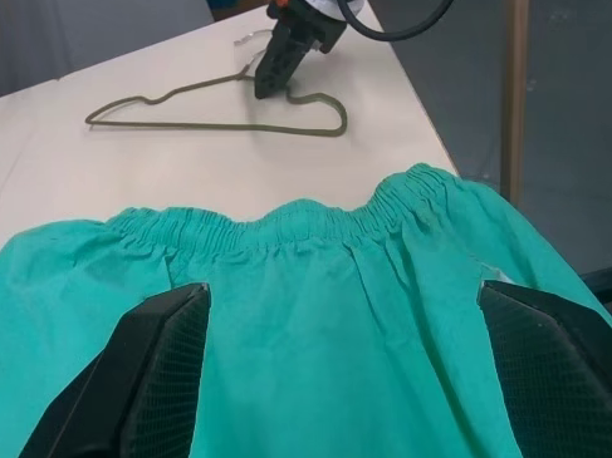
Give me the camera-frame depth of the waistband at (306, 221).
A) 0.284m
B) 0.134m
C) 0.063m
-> A
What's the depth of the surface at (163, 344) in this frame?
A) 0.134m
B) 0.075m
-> B
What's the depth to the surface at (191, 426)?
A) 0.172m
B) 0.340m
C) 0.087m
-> C
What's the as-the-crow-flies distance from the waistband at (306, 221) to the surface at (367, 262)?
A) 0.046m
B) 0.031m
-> A
